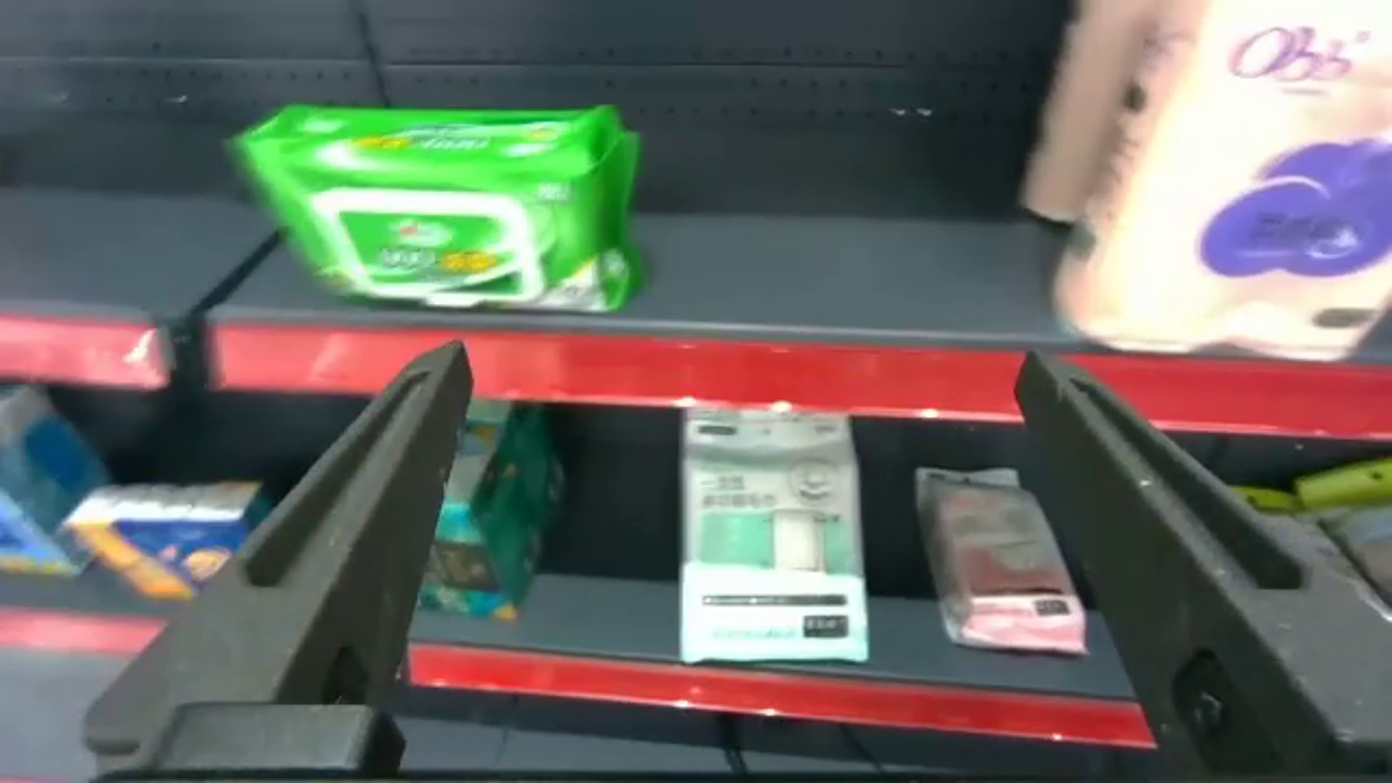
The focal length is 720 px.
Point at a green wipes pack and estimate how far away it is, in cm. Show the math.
Location: (436, 207)
Endpoints: (268, 207), (629, 210)
Apparent size = sqrt((629 - 268)^2 + (210 - 207)^2) = 361 px
Actual size ≈ 18.8 cm
Distance = focal length * actual size / apparent size = 720 * 18.8 / 361 = 37.5 cm
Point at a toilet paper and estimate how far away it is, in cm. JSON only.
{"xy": [1229, 185], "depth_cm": 32.0}
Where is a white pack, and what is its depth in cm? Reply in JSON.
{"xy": [773, 533], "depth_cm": 66.0}
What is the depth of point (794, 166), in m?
0.547
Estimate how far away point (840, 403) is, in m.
0.398
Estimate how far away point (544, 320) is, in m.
0.399
